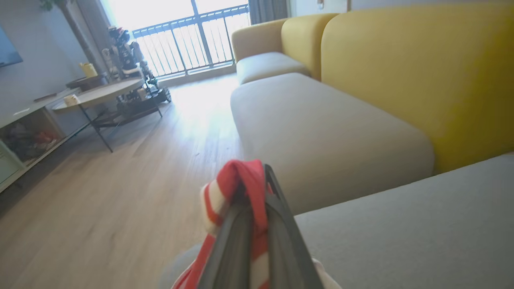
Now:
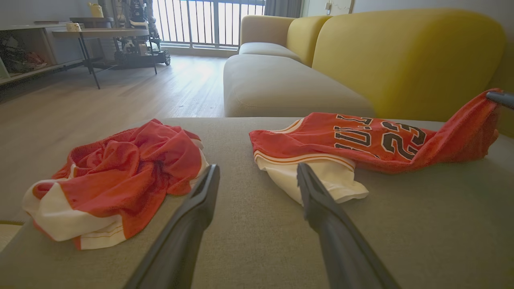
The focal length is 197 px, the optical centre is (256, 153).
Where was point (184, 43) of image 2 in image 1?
[179, 72]
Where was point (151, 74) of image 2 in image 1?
[157, 119]
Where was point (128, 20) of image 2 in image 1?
[121, 70]
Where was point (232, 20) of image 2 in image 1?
[220, 36]
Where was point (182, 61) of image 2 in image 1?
[181, 91]
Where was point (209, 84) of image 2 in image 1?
[217, 115]
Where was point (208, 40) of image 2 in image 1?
[201, 62]
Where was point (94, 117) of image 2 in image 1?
[115, 192]
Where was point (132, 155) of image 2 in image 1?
out of view
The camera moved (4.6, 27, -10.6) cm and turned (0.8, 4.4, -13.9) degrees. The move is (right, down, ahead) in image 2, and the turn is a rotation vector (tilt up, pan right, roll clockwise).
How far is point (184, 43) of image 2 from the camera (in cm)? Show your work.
In image 1: (179, 72)
Lens distortion: small
Corrected for the turn = (179, 72) rotated by (-0.8, -4.4, 13.9) degrees = (184, 55)
Disparity in y = 55 - 43 = 12 px
Pixels from centre = 55 - 153 = -98 px
Depth = (focal length * move down - pixels from centre * move ahead) / disparity = (197 * 27 - (-98) * (-10.6)) / 12 = (5319 - 1038.8) / 12 = 4280.2 / 12 = 356.7 cm
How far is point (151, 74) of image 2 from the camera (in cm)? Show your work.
In image 1: (157, 119)
Lens distortion: small
Corrected for the turn = (157, 119) rotated by (-0.8, -4.4, 13.9) degrees = (149, 95)
Disparity in y = 95 - 74 = 21 px
Pixels from centre = 95 - 153 = -58 px
Depth = (focal length * move down - pixels from centre * move ahead) / disparity = (197 * 27 - (-58) * (-10.6)) / 21 = (5319 - 614.8) / 21 = 4704.2 / 21 = 224.0 cm
